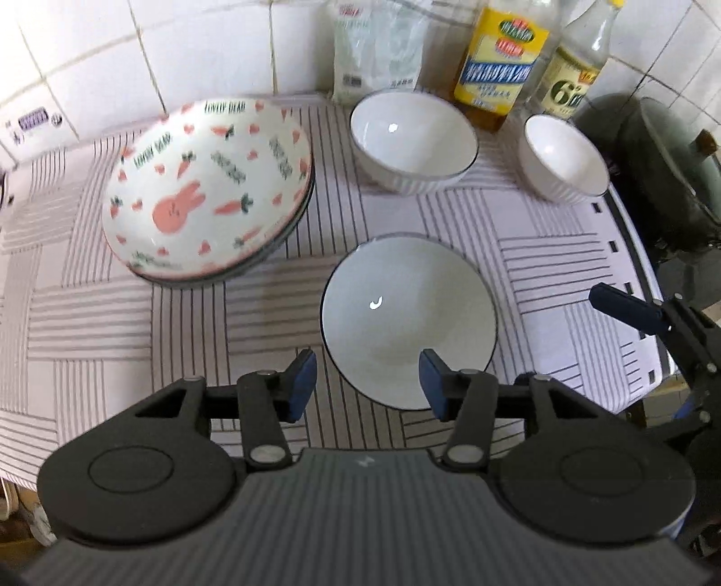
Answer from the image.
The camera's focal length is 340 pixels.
Can you measure the rabbit-and-carrot plate at [203, 198] to the ribbed white bowl at [412, 142]? Reply in plain English.
Roughly 0.22 m in a straight line.
Let me know the depth of the ribbed white bowl at [412, 142]. Reply in plain English.
Depth: 0.33 m.
What's the range from the camera to the tiled wall at [203, 49]? Reply in plain English.
Roughly 0.29 m.
Determine whether the spot at [145, 388] is positioned at a distance of less than 0.37 m from the camera. Answer yes or no.
Yes
Of the striped cloth at [112, 325] and the yellow-label cooking wine bottle at [503, 67], which has the smaller depth? Reply in plain English.
The striped cloth is in front.
